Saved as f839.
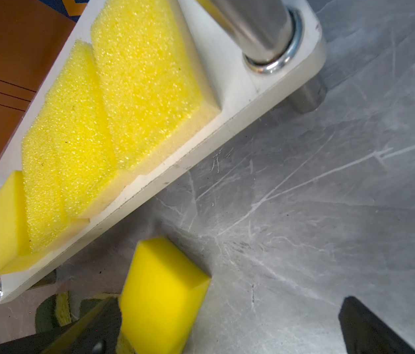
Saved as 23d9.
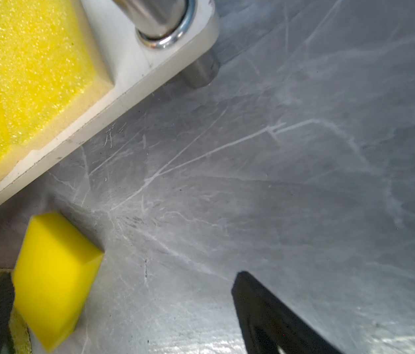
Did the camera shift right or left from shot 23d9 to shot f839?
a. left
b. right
a
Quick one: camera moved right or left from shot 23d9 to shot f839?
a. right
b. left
b
